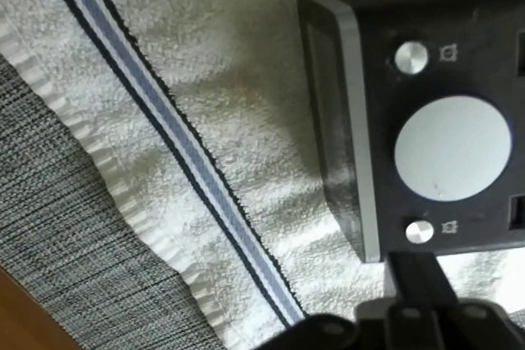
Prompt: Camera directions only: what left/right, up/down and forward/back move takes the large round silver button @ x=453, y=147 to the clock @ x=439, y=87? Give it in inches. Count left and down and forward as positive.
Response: [0.3, -0.7, -0.3]

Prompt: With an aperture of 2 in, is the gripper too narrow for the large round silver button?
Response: nope

